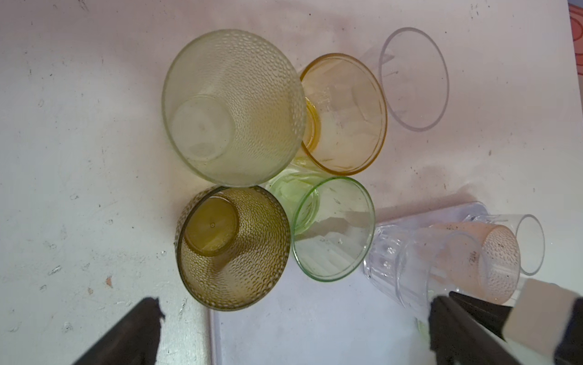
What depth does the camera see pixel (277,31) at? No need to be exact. 28 cm
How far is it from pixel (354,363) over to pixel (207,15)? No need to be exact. 35 cm
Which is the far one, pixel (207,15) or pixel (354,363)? pixel (354,363)
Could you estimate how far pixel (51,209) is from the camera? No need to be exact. 22 cm
